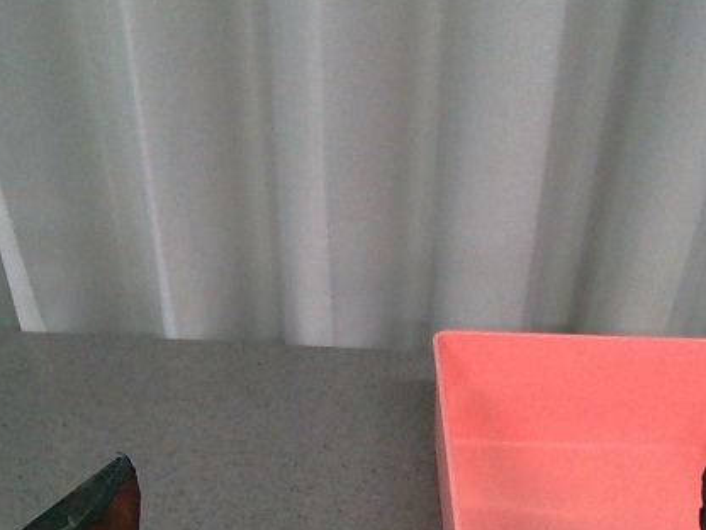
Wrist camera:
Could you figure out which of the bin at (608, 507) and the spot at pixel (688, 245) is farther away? the spot at pixel (688, 245)
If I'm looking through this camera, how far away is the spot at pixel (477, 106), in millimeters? 588 millimeters
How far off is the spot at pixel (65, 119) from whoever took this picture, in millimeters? 635 millimeters
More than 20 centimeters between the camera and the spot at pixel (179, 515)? yep
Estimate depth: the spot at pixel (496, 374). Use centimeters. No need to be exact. 54 centimeters
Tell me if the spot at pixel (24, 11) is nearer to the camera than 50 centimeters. nope
